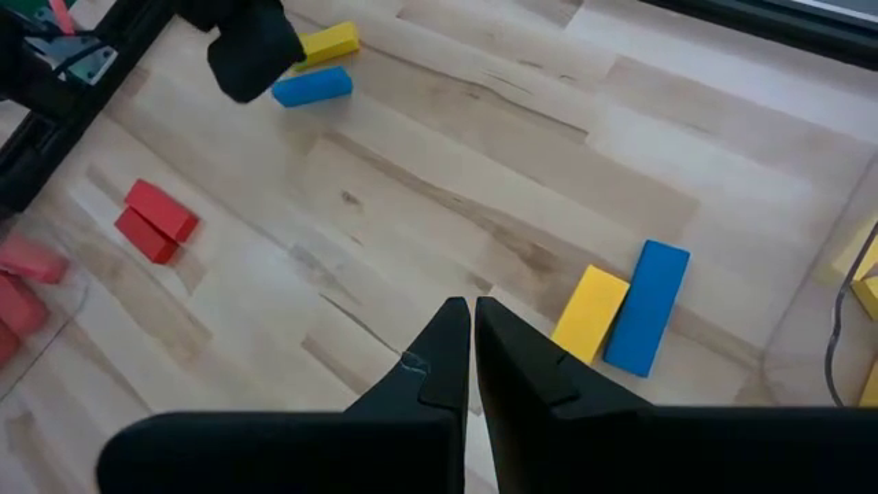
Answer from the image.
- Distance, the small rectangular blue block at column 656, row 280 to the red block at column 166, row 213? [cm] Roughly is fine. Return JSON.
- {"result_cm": 45}
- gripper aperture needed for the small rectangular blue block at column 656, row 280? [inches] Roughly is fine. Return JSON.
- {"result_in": 1}
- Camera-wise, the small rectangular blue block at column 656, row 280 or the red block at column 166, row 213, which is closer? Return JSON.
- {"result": "small rectangular blue block"}
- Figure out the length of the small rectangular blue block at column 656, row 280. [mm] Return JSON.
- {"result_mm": 89}
